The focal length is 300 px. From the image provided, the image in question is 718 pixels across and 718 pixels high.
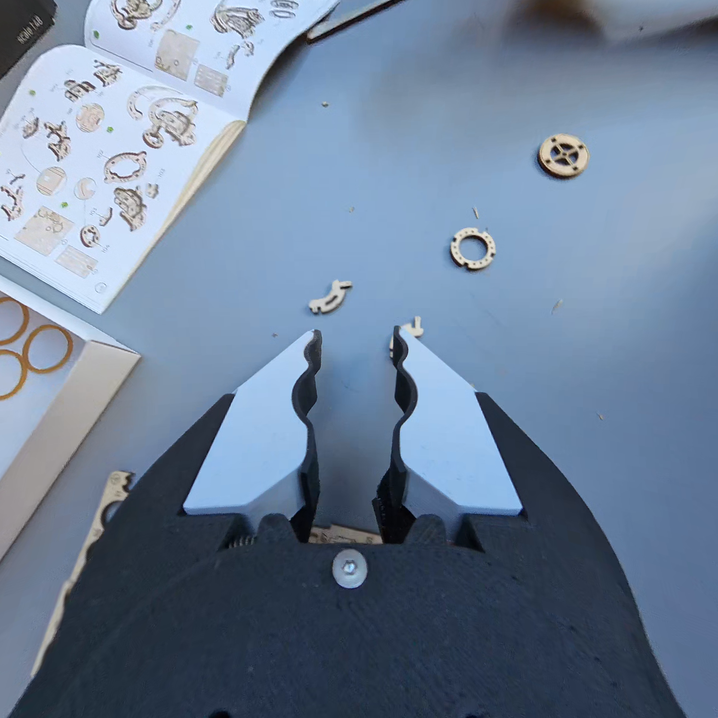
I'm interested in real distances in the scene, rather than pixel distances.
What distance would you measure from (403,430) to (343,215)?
0.500 ft

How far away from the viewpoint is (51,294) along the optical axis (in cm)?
17.8

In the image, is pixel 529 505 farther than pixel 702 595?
No

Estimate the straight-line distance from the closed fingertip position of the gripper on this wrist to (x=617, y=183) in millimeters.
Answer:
188

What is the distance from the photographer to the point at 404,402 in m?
0.105

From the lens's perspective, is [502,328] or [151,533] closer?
[151,533]

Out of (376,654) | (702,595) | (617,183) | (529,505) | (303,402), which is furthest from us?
(617,183)

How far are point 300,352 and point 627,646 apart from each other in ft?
0.338

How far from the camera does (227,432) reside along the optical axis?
0.264ft

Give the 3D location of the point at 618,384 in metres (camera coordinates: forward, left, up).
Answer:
(0.161, -0.138, -0.013)

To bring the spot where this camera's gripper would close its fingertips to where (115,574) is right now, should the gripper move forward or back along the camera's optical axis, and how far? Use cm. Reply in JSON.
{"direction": "back", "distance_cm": 10.0}

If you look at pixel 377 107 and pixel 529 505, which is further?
pixel 377 107

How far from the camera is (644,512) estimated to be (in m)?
0.147

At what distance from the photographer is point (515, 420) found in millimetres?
158

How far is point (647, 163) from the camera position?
0.188 m

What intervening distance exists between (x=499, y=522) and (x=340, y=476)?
0.343 feet

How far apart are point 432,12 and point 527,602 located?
338 mm

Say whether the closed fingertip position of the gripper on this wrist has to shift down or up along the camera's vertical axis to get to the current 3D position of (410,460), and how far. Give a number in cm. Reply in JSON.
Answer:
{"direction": "down", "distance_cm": 3.9}

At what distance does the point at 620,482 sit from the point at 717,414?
65 millimetres

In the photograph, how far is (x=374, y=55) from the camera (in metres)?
0.212

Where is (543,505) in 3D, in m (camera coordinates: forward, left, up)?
(0.063, -0.039, -0.031)

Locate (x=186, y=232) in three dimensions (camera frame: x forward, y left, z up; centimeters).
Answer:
(18.6, 10.7, 7.8)

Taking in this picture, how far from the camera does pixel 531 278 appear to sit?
0.175 metres

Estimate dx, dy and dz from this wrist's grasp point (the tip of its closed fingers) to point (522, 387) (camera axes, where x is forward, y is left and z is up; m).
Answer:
(0.009, -0.088, -0.029)

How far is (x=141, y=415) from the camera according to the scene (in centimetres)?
16.3

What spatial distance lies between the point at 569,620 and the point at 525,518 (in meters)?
0.017

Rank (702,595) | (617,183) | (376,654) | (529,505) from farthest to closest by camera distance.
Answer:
(617,183), (702,595), (529,505), (376,654)
